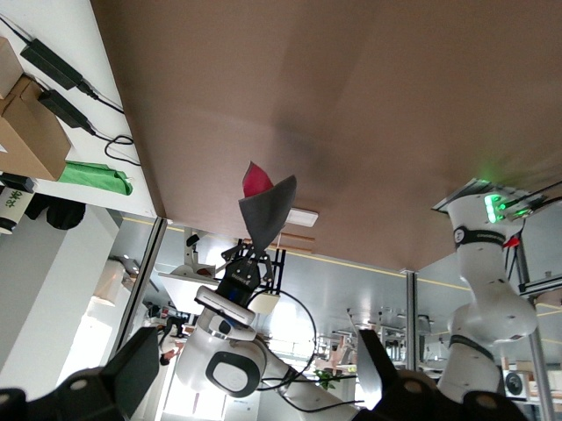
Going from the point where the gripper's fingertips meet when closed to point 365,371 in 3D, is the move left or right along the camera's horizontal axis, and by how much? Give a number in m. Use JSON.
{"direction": "right", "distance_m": 0.043}

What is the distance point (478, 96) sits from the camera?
25.90 inches

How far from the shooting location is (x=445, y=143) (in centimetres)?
78.4

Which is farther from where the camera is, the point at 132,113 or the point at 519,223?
the point at 519,223

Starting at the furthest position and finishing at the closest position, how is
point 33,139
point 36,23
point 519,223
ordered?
point 519,223
point 33,139
point 36,23

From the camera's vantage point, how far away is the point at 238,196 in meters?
1.168

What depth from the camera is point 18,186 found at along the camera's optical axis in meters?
1.306

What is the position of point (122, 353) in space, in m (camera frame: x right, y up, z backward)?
(-0.059, -0.052, -0.125)

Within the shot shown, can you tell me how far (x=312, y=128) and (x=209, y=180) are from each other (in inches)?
17.04

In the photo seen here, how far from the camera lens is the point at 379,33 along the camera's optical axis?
0.576 m

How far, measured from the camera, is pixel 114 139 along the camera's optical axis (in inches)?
38.59

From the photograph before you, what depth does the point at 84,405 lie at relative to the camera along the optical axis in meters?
0.096

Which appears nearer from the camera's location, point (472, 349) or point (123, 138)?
point (472, 349)

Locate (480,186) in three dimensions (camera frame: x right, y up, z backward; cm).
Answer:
(53.2, 6.9, -90.9)

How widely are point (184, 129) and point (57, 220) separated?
191.0cm

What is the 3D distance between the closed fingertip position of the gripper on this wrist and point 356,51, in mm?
588

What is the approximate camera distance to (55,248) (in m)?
2.401

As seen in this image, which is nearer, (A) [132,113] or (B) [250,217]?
(B) [250,217]

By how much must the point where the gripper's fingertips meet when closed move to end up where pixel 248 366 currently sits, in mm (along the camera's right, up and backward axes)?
(-63, -272, -562)

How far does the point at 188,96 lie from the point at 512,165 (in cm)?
78.9

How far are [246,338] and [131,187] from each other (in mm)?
780

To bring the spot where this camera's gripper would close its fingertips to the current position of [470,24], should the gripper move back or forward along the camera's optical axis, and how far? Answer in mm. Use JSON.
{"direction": "forward", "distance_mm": 374}

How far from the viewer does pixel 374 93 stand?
690mm

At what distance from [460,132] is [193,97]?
0.606 meters

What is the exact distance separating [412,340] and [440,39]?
124.0 centimetres

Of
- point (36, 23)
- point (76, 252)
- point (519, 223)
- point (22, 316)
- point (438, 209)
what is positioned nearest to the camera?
point (36, 23)

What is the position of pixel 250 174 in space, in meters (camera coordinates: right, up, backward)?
(-0.070, 0.080, -0.738)
